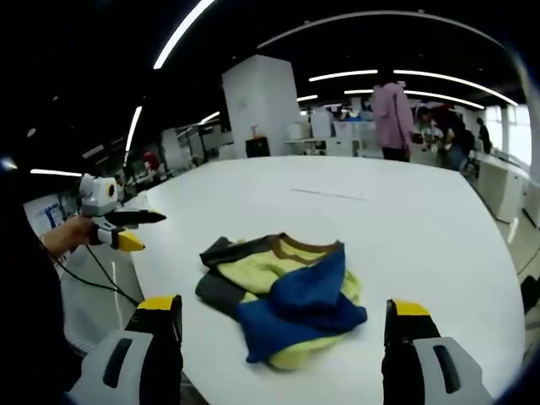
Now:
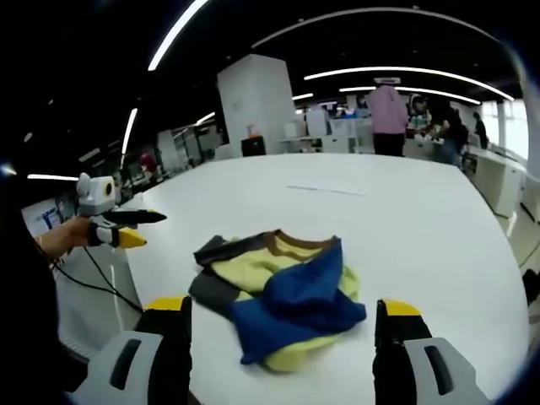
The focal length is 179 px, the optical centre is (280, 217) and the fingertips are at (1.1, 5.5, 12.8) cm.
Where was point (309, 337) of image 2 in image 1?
[312, 337]
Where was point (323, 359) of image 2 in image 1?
[326, 359]
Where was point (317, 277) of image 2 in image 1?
[321, 280]
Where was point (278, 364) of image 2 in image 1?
[283, 362]
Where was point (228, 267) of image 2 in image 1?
[234, 269]
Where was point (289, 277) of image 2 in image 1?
[294, 279]
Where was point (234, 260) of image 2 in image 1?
[239, 262]
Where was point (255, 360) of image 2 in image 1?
[260, 359]
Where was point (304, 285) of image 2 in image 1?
[308, 288]
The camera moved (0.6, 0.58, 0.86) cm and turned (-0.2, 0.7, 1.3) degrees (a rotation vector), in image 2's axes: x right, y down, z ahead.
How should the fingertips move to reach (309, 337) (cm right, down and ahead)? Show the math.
Match in image 1: (312, 337)
Lens distortion: too large to triangulate
Estimated depth ≈ 15.4 cm
Right of the camera ≈ 3.0 cm
Down from the camera ≈ 12.4 cm
Offset = (right, down, depth) - fingertips = (3.0, 12.4, 15.4) - (1.1, 5.5, 12.8) = (1.9, 6.9, 2.6) cm
Is that point where the fingertips would close? no
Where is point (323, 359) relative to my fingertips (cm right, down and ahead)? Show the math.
Match in image 1: (326, 359)
Lens distortion: too large to triangulate
Estimated depth ≈ 14.6 cm
Right of the camera ≈ 4.7 cm
Down from the camera ≈ 15.6 cm
Offset = (right, down, depth) - fingertips = (4.7, 15.6, 14.6) - (1.1, 5.5, 12.8) = (3.6, 10.1, 1.8) cm
Is that point where the fingertips would close? no
